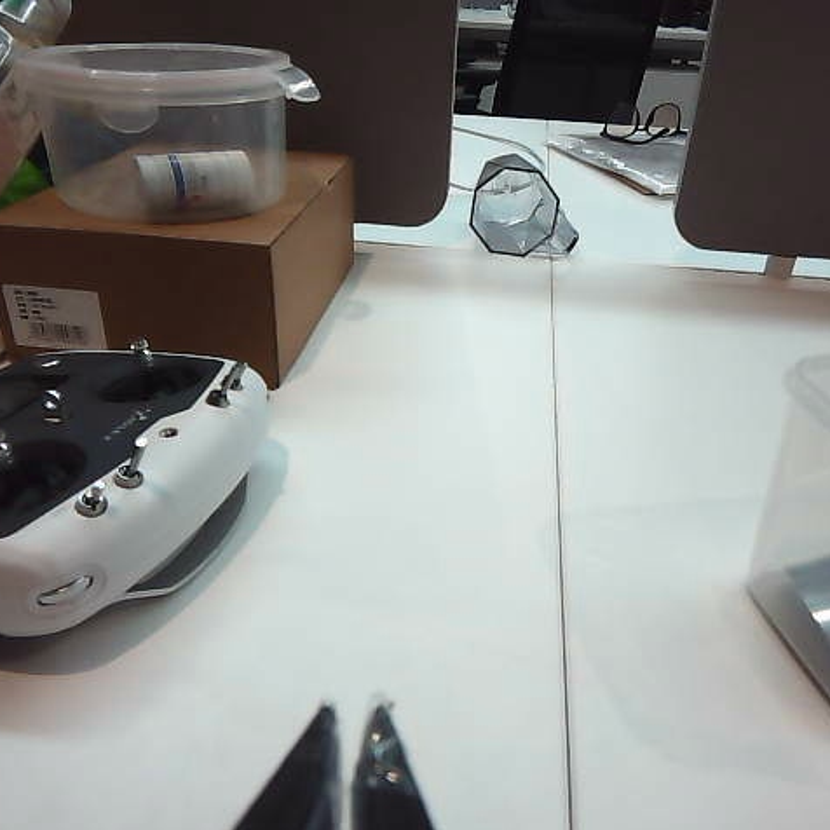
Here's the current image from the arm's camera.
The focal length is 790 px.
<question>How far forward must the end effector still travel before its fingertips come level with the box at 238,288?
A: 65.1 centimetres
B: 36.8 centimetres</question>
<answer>B</answer>
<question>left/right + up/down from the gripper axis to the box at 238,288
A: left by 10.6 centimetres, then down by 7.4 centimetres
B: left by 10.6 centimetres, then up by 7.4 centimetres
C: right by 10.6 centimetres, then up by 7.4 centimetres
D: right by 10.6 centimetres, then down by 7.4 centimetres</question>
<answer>A</answer>
